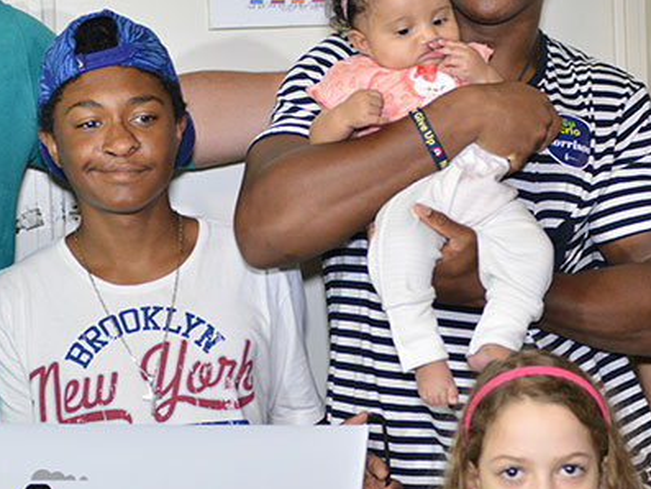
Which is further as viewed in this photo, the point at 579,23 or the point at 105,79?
the point at 579,23

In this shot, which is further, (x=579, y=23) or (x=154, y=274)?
(x=579, y=23)

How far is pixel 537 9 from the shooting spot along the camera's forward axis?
105 inches

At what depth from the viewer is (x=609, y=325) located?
7.65 ft

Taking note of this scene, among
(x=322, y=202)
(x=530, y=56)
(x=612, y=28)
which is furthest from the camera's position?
(x=612, y=28)

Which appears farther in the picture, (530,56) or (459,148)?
(530,56)

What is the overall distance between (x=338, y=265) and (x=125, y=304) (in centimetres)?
42

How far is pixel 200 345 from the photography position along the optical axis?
2.52 m

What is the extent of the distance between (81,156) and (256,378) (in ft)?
1.81

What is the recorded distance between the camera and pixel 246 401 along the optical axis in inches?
100

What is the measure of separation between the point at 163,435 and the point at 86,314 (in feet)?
1.12

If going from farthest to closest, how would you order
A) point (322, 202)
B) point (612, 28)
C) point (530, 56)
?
point (612, 28)
point (530, 56)
point (322, 202)

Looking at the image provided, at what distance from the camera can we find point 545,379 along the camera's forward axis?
2200 mm

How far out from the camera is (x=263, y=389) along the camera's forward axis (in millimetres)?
2618

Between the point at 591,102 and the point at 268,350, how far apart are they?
2.63 feet

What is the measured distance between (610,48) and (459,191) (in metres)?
1.50

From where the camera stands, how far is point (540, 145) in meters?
2.34

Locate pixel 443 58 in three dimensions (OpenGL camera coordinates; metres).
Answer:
(0.22, 0.35, -2.48)

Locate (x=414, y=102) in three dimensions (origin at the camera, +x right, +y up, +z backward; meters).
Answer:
(0.16, 0.26, -2.44)

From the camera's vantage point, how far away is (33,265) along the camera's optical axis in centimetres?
258

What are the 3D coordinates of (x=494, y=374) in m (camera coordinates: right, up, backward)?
(0.28, -0.22, -2.23)

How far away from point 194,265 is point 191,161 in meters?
0.47

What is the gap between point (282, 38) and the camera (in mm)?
3470
